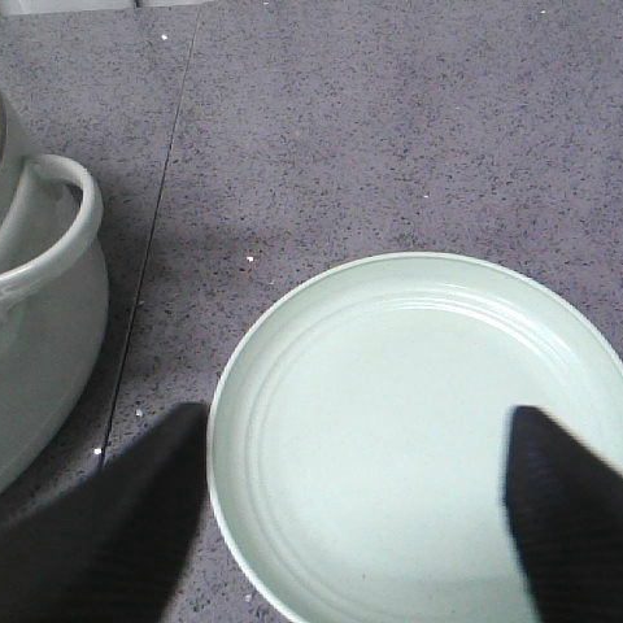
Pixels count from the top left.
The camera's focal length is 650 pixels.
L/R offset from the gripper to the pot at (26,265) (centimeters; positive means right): -12
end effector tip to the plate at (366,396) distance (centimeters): 21
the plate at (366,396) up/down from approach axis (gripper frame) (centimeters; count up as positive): -10
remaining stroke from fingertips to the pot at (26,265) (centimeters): 12
